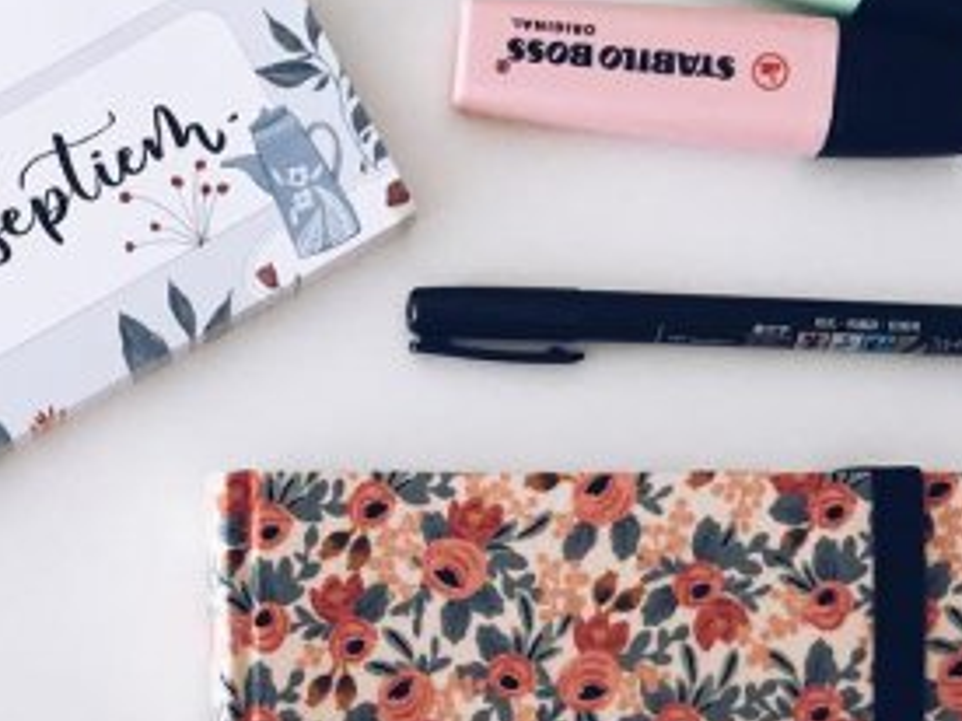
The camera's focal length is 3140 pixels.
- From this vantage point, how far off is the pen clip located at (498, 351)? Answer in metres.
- ~0.63 meters
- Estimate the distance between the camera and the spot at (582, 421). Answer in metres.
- ~0.63 meters
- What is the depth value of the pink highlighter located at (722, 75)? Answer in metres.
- ~0.62 meters
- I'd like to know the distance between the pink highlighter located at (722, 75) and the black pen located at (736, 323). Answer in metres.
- ~0.05 meters
